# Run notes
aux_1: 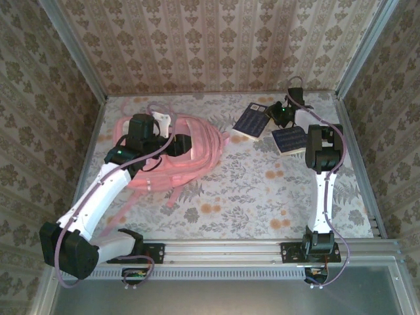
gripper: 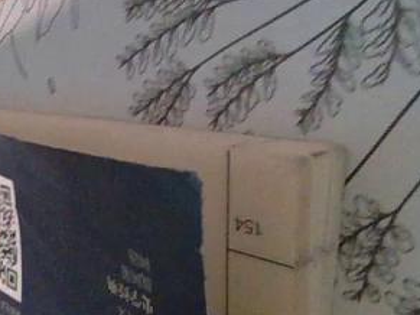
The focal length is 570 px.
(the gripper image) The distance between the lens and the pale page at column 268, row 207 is 3 inches.
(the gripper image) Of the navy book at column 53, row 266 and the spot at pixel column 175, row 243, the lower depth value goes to the spot at pixel column 175, row 243.
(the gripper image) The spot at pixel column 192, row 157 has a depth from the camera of 4 inches.
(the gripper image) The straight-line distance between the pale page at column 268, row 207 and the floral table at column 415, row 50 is 1 inch.
